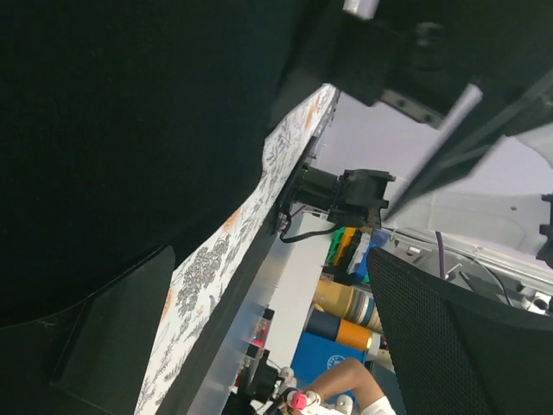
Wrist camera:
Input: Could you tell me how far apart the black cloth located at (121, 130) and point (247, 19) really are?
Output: approx 7.1 cm
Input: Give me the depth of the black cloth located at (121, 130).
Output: Close to 9.5 cm.
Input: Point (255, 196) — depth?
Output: Point (255, 196) sits about 33.3 cm away.
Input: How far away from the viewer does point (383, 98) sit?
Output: That's 22.7 cm.
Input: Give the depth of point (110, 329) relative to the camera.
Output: Its depth is about 9.4 cm.
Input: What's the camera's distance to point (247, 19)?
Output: Roughly 13.0 cm.
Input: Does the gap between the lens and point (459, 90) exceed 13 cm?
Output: yes
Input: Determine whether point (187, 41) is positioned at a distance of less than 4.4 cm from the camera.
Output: no
